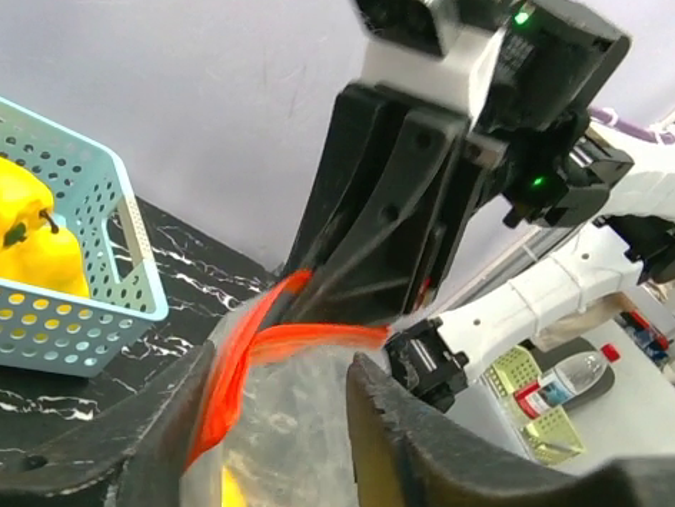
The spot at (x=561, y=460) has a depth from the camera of 121 cm.
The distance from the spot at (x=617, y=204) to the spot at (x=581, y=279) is 13 cm.
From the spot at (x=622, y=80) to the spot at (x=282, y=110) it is 44 cm.
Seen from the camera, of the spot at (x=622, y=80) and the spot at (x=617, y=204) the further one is the spot at (x=622, y=80).
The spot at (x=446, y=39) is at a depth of 23 cm.
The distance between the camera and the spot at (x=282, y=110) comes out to 69 cm.
